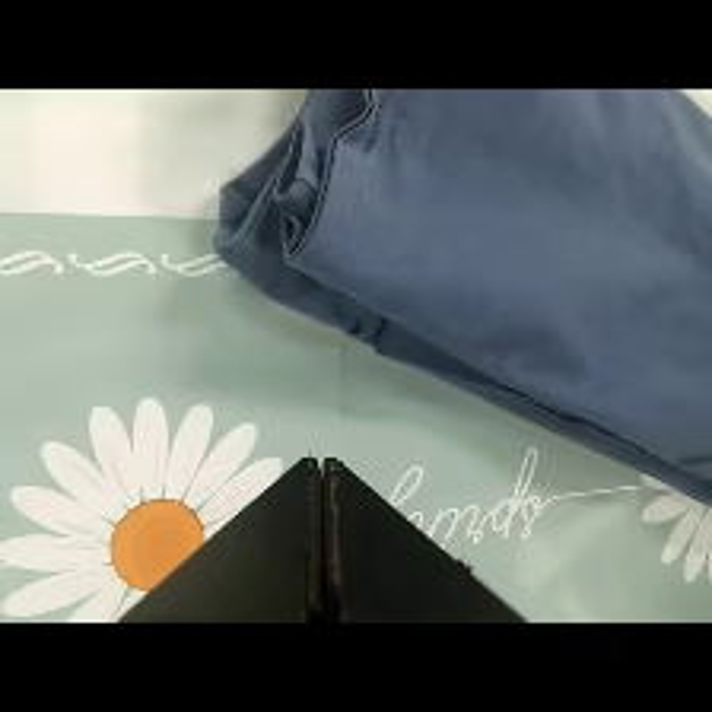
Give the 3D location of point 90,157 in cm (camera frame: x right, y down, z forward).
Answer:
(-9.3, -8.1, 29.3)

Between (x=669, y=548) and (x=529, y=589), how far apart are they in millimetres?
94

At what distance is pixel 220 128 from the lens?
312mm

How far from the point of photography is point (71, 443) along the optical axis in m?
0.292

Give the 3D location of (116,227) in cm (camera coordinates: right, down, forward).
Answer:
(-8.4, -5.5, 29.7)

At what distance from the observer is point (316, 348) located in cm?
33.1

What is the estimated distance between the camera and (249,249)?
1.016 ft

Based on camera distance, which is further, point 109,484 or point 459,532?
point 459,532

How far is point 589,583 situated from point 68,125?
32.6 centimetres

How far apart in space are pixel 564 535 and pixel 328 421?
14.4cm

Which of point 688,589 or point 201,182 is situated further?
point 688,589

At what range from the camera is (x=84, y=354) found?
0.293 m

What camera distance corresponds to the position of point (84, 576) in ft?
0.965

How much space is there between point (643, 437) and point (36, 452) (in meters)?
0.276

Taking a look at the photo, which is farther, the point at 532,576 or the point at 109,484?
the point at 532,576

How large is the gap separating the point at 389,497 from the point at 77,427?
0.456 ft

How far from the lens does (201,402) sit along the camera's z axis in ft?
1.021

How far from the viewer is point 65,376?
0.291 m

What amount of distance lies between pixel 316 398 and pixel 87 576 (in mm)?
116

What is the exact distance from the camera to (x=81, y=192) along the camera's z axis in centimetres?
29.2

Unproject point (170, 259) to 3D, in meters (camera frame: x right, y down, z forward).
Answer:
(-0.065, -0.044, 0.306)
